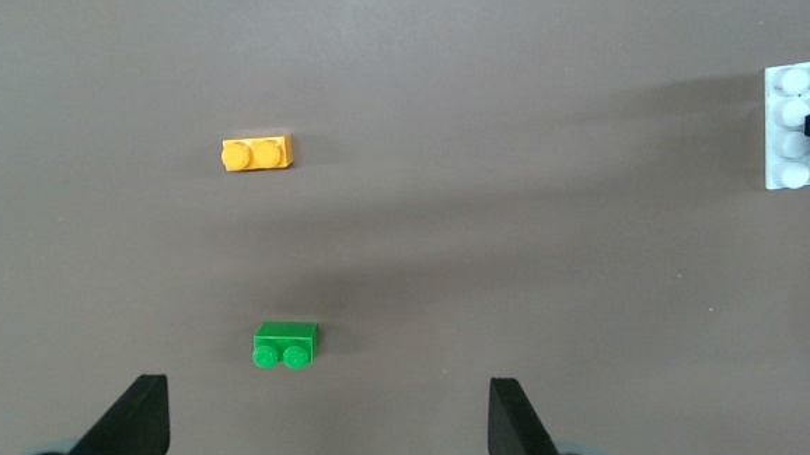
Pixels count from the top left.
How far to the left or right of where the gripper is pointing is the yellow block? Left 9.7 centimetres
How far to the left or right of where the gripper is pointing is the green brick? Left 7.6 centimetres
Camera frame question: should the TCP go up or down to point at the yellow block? Up
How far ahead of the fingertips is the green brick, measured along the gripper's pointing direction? 40.1 centimetres
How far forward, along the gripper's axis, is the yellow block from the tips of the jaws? 37.8 centimetres
